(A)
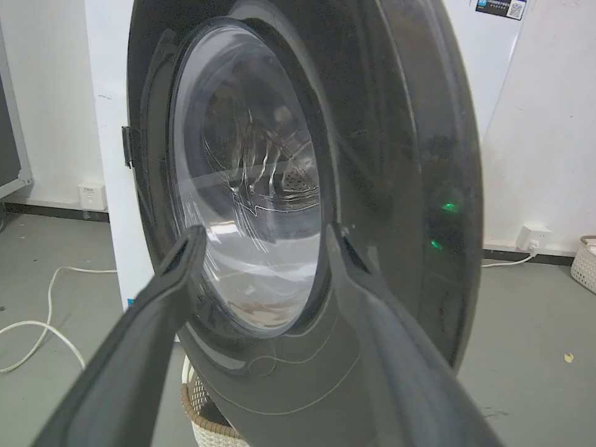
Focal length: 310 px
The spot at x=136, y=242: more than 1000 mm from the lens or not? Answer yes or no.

No.

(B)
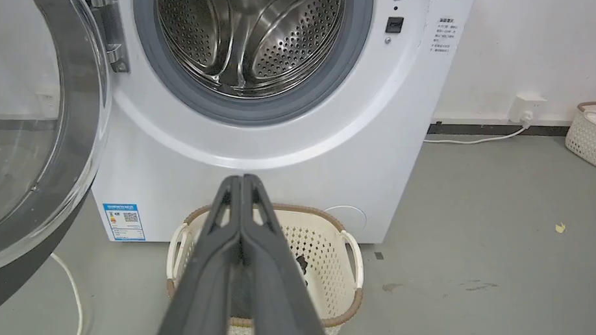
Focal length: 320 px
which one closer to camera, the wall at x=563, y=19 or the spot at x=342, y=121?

spot at x=342, y=121

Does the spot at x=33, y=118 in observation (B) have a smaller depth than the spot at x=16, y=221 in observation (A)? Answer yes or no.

Yes.

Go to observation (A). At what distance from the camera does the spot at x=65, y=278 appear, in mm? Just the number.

836

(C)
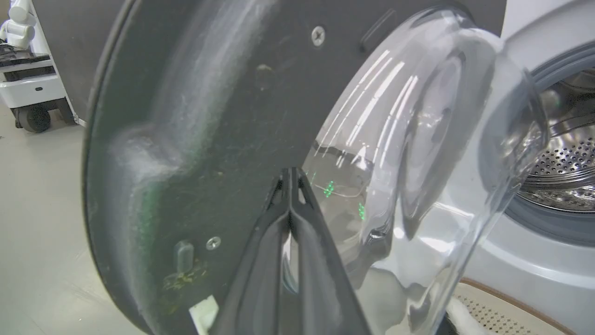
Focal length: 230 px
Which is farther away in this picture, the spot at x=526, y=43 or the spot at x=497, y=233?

spot at x=497, y=233

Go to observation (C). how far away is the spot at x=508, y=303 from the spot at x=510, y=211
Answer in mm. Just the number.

212

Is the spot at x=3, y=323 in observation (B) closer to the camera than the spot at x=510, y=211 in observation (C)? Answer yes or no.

No.

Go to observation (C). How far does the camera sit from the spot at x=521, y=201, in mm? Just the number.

409

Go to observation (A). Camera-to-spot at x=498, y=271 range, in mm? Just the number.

1185

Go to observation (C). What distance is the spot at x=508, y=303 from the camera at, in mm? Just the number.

450

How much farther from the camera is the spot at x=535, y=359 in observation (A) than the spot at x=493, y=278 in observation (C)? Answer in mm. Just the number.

355

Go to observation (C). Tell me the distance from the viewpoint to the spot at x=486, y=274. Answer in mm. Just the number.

470

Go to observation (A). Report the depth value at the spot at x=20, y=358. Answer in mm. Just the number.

598

